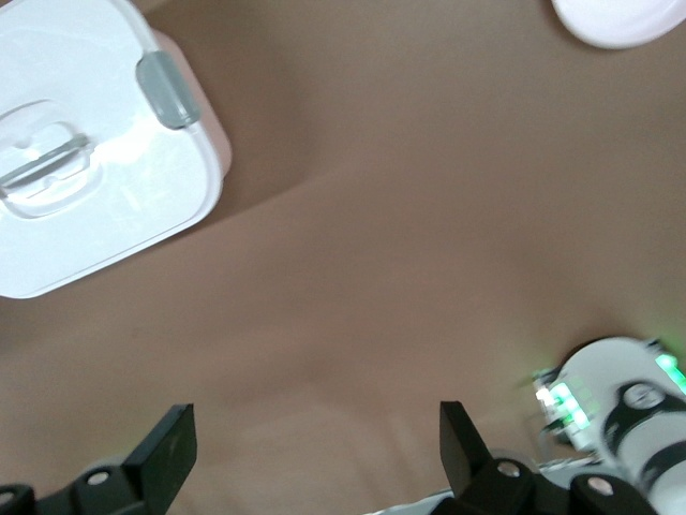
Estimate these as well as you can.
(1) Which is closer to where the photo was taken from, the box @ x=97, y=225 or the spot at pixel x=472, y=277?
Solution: The box @ x=97, y=225
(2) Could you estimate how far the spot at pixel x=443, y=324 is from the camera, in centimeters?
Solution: 63.8 centimeters
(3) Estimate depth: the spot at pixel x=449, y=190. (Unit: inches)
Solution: 22.0 inches
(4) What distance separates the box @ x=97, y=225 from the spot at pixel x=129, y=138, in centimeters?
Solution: 10.6 centimeters
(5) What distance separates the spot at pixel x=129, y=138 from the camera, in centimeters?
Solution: 40.3 centimeters
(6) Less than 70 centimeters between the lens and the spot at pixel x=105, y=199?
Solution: Yep
